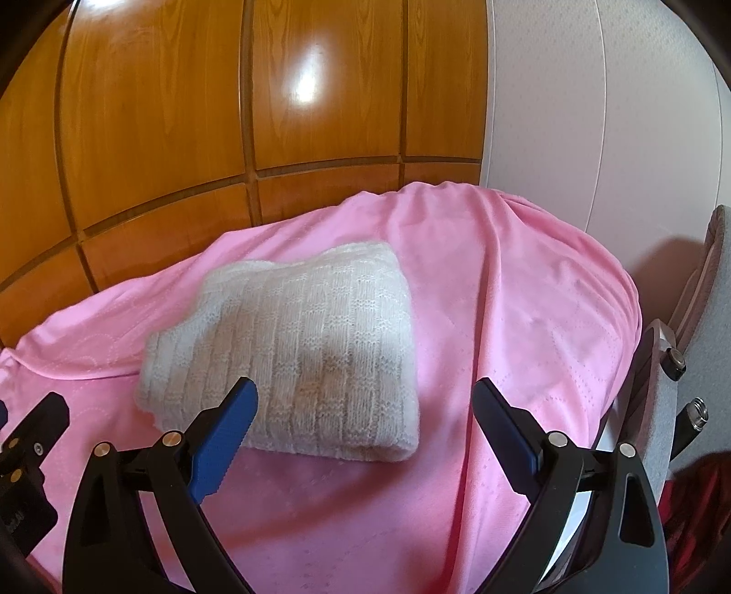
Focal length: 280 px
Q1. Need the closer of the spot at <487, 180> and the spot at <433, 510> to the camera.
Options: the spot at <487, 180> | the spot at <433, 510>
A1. the spot at <433, 510>

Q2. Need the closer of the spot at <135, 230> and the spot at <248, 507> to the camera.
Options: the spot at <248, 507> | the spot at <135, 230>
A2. the spot at <248, 507>

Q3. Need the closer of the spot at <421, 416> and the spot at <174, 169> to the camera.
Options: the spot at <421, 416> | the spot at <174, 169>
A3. the spot at <421, 416>

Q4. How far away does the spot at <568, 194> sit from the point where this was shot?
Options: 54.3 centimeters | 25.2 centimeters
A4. 54.3 centimeters

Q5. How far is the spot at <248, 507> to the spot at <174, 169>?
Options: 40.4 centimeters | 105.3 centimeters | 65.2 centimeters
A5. 40.4 centimeters

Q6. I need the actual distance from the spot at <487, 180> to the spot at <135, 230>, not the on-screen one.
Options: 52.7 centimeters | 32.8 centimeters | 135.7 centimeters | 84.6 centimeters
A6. 84.6 centimeters

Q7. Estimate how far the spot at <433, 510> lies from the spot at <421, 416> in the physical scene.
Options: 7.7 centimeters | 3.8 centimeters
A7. 7.7 centimeters

